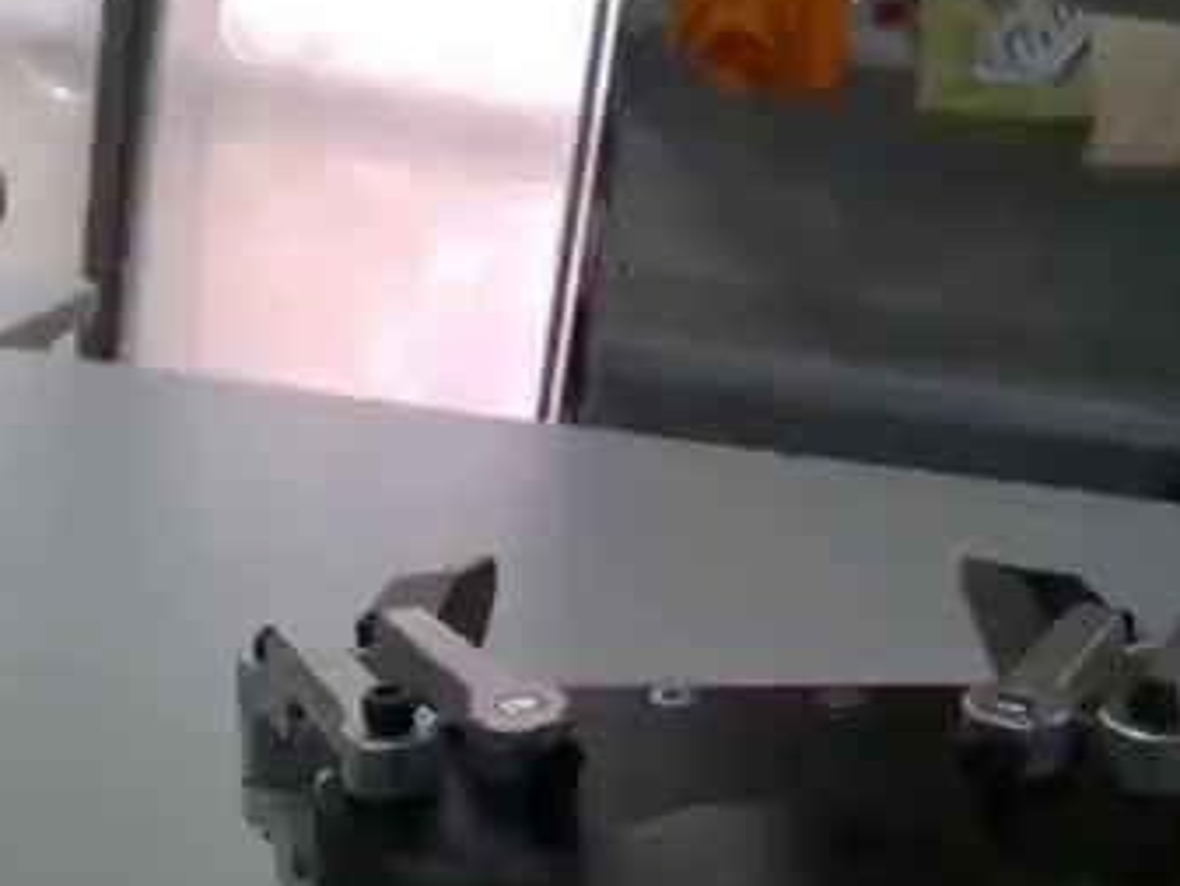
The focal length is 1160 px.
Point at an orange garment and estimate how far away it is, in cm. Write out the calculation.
Location: (754, 5)
Endpoints: (663, 15), (849, 15)
Apparent size = 849 − 663 = 186 px
Physical size ≈ 18.7 cm
Distance from the camera = focal length × physical size ÷ apparent size = 1160 × 18.7 ÷ 186 = 116.6 cm
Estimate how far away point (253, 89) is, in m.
1.74
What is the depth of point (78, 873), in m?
0.28
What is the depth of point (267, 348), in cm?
180.7
